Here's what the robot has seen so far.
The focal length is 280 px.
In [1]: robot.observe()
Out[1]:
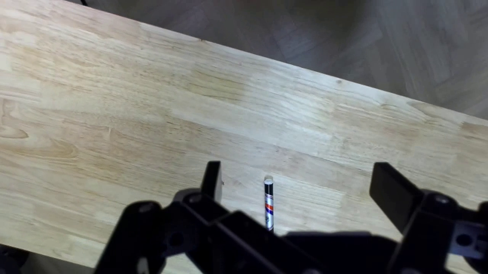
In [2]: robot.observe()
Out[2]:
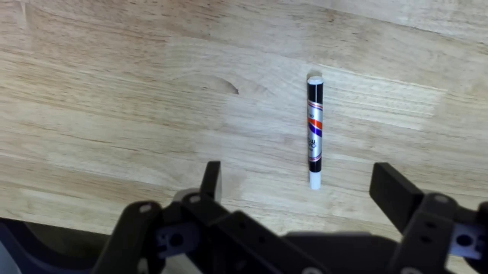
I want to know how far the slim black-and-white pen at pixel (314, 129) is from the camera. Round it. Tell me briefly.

Estimated at 0.31 metres.

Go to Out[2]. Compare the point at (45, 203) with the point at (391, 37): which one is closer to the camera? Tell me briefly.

It's the point at (391, 37).

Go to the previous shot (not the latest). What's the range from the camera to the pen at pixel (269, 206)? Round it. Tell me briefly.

The camera is 0.51 metres from the pen at pixel (269, 206).

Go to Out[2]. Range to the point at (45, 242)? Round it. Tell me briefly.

1.46 metres or so.

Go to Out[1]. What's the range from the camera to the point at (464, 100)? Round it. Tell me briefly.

I'd estimate 1.15 metres.

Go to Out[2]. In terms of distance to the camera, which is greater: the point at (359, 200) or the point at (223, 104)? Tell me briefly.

The point at (359, 200), by depth.

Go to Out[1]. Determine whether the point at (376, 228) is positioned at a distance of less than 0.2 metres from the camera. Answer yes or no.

no

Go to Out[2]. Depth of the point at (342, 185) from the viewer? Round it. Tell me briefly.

0.37 metres.

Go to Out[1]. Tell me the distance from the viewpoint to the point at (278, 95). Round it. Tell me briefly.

It's about 0.47 metres away.

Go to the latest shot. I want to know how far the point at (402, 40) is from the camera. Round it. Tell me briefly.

Depth: 0.28 metres.

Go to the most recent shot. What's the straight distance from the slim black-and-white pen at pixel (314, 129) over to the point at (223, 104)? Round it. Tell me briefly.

Best guess: 0.11 metres.

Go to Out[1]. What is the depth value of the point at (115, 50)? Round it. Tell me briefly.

Around 0.46 metres.

